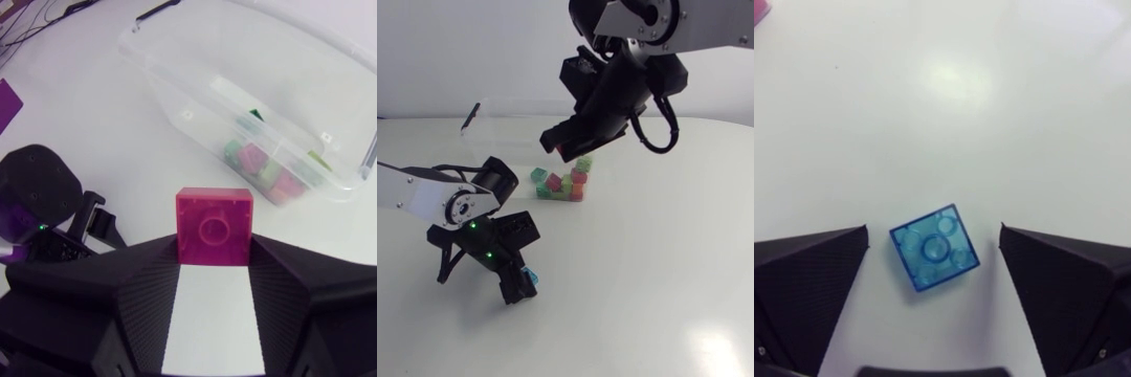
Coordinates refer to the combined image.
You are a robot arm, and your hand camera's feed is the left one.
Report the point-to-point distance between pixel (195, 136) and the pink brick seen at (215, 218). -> Approximately 26.9 centimetres.
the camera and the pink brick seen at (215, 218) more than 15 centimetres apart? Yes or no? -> No
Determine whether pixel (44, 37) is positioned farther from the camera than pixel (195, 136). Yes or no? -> Yes
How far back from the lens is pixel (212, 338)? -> Roughly 27.1 centimetres.
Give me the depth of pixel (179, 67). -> Its depth is about 31.6 centimetres.
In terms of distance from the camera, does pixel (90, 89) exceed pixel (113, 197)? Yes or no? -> Yes
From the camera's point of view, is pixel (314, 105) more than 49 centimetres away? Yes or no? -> No
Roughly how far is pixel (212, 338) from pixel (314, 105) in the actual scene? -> 35.7 centimetres
